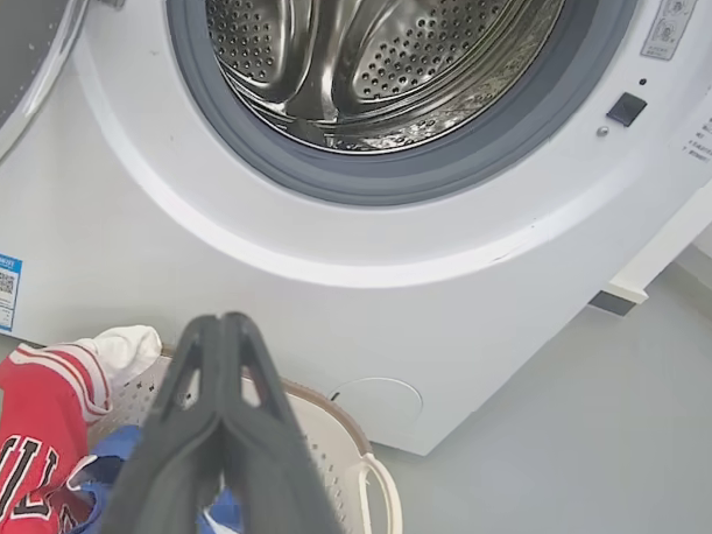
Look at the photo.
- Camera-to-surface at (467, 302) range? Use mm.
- In camera coordinates, the surface at (467, 302) has a depth of 595 mm.
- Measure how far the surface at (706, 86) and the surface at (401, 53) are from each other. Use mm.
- From the surface at (706, 86) to the surface at (401, 53) it is 451 mm.
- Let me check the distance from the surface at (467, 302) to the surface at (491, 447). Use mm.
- The actual distance between the surface at (467, 302) and the surface at (491, 447) is close to 375 mm.
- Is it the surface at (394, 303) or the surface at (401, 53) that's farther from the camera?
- Ranking the surface at (394, 303) and the surface at (401, 53) by depth, the farther comes out as the surface at (401, 53).
